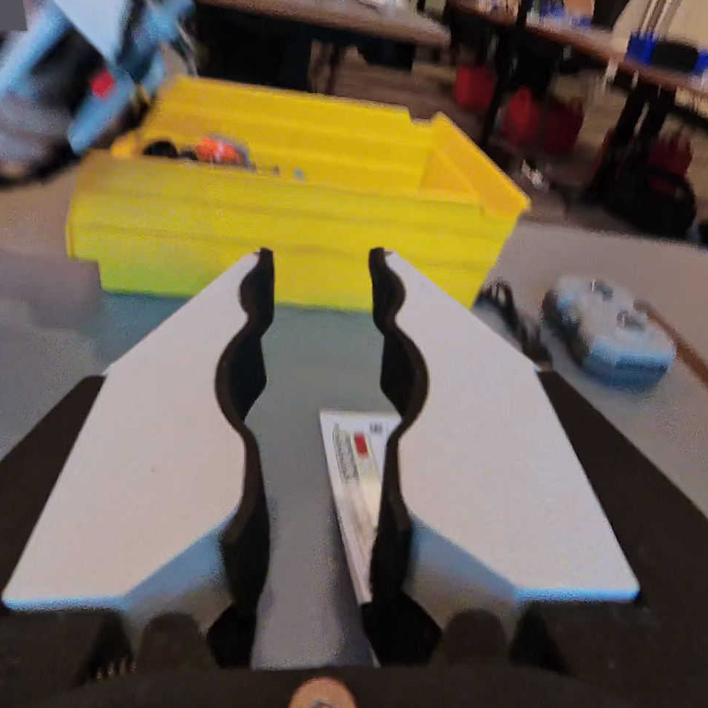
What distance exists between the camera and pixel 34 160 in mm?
256

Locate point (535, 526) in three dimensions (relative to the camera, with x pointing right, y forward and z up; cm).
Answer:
(2.1, 7.3, -2.0)

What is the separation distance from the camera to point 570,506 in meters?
0.076

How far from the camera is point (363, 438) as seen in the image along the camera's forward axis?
32.8 cm

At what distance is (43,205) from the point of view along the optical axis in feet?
1.549

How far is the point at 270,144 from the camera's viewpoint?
531mm

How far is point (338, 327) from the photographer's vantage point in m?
0.413

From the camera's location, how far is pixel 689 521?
0.075m

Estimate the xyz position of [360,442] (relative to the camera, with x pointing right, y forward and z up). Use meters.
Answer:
(0.003, 0.326, -0.045)

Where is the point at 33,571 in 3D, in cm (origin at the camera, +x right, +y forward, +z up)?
(-3.6, 6.7, -2.4)

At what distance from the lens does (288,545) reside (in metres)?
0.268

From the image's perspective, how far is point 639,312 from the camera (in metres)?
0.439
